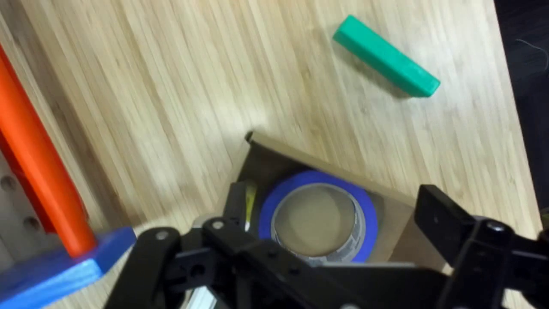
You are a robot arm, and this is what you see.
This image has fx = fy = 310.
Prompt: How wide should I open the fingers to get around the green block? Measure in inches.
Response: 0.9 in.

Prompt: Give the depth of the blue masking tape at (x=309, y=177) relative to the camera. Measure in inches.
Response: 10.5 in.

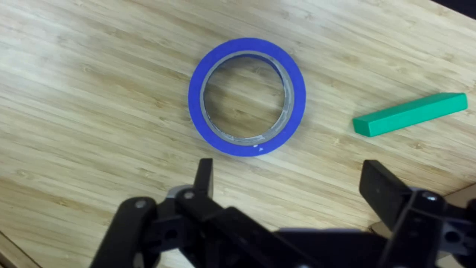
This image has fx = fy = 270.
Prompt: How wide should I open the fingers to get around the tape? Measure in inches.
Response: 4.0 in.

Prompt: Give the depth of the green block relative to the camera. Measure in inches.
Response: 9.5 in.

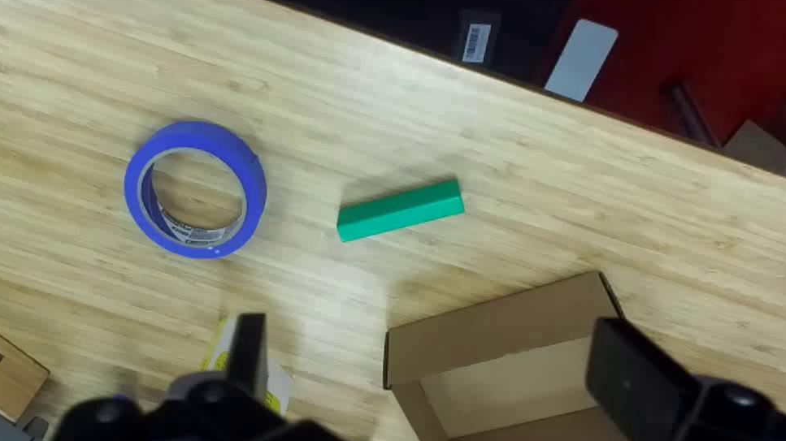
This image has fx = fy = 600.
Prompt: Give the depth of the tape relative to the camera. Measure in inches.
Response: 16.2 in.

